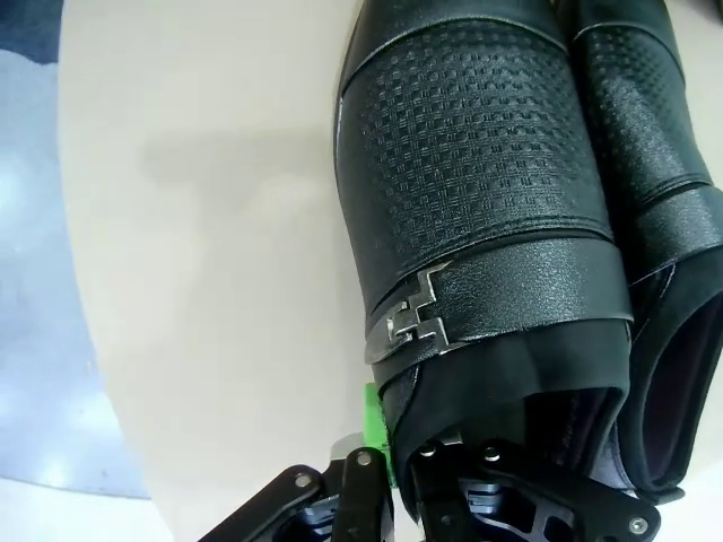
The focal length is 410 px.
Question: Is the camera more than 10 inches away from the point at (636, 72)? (Y/N)
Answer: N

Question: Is the camera more than 4 inches away from the point at (310, 40)? (Y/N)
Answer: Y

Question: Is the camera more than 10 inches away from the point at (174, 449)? (Y/N)
Answer: N

